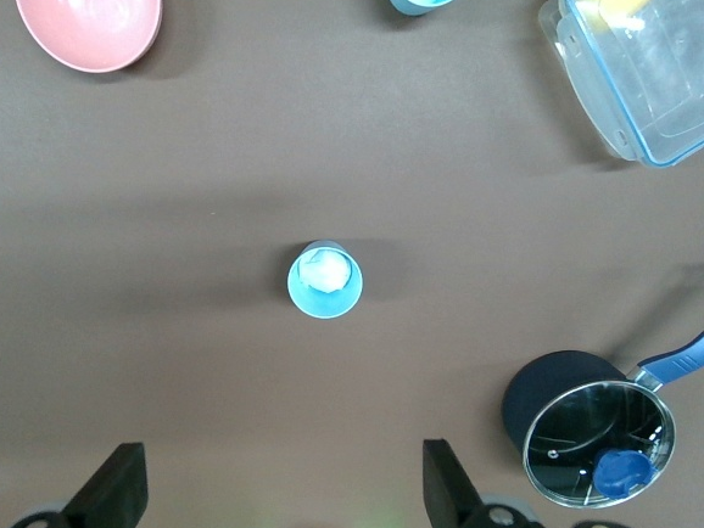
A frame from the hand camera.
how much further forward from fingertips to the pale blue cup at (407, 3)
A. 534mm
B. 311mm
B.
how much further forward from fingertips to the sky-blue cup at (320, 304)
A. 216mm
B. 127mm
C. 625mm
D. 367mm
D.
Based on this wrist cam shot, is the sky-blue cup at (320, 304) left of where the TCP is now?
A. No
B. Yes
A.
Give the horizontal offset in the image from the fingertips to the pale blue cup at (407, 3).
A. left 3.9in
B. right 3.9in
B.
